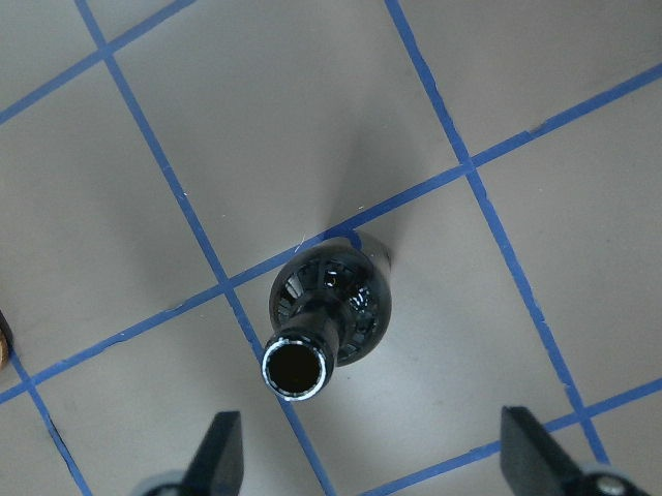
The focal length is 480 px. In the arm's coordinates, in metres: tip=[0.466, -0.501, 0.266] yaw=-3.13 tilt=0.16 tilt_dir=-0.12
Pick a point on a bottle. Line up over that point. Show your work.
Bottle: pixel (329, 333)
Going straight down, the gripper lands at: (386, 334)
Error right in the picture ≈ -0.021 m
Error up in the picture ≈ 0.020 m
Picture right, in the arm's axes = (cos(yaw), sin(yaw)) = (cos(-3.13), sin(-3.13)) = (-1.000, -0.012)
Picture up, in the arm's axes = (-sin(yaw), cos(yaw)) = (0.012, -1.000)
Move = error right * picture right + error up * picture up = -0.021 * (-1.000, -0.012) + 0.020 * (0.012, -1.000) = (0.021, -0.020) m
Target = tip + move = (0.466, -0.501) + (0.021, -0.020) = (0.487, -0.521) m
Distance to move = sqrt(0.021^2 + (-0.020)^2) = 0.029 m
Lined up already (within 0.02 m)? 0.029 >= 0.02, so no
